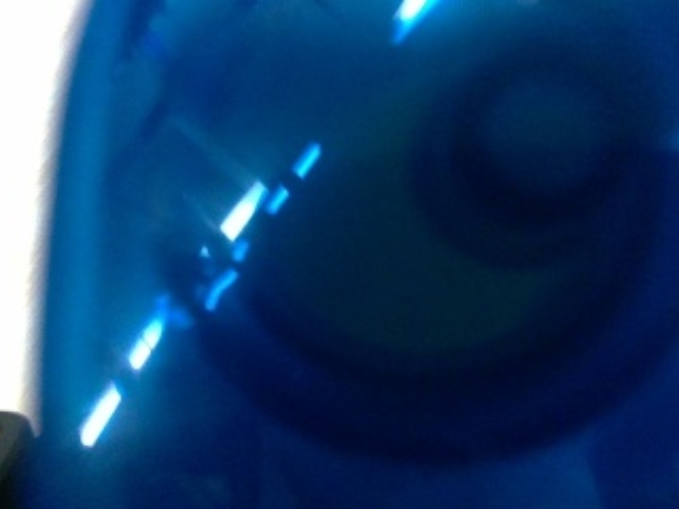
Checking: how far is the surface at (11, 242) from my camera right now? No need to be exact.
21 centimetres.
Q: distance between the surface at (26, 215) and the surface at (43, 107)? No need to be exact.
5 centimetres.
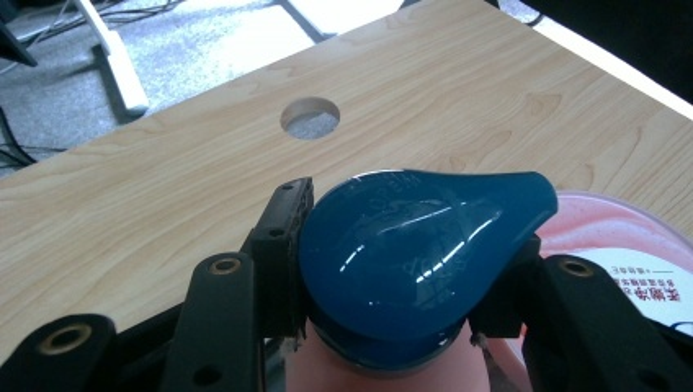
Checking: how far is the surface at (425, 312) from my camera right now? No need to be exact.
7 centimetres.
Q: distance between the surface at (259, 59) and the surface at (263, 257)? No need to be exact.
136 centimetres.
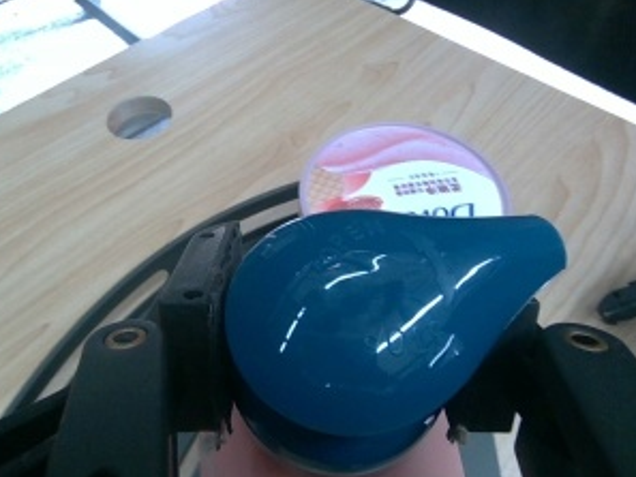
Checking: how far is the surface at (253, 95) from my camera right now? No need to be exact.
37 centimetres.
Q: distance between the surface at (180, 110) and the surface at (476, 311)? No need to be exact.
33 centimetres.
